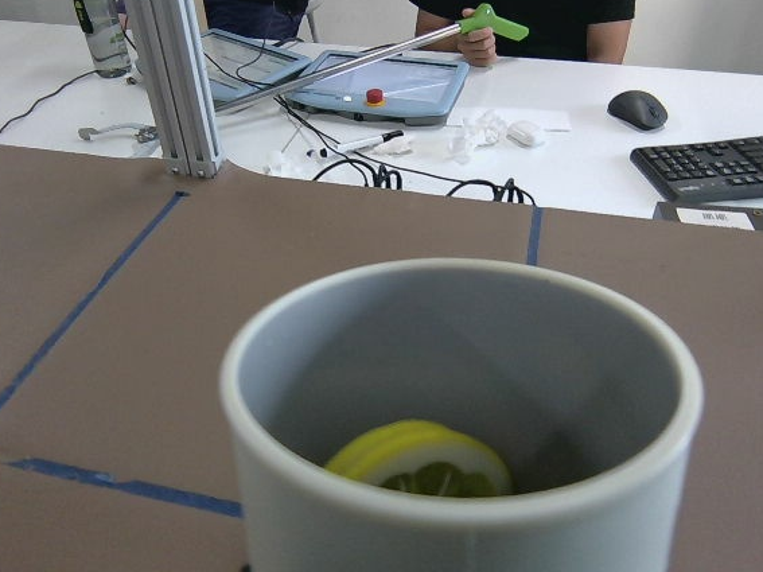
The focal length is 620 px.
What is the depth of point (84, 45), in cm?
136.9
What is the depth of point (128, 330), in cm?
54.6
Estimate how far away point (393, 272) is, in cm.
19.0
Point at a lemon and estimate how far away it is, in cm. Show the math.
Location: (413, 456)
Opposite edges: (343, 447), (506, 467)
Span in pixels = sqrt((506 - 343)**2 + (467 - 447)**2) = 164 px
Actual span ~ 5.1 cm
Distance = focal length * actual span / span in pixels = 620 * 5.1 / 164 = 19.3 cm
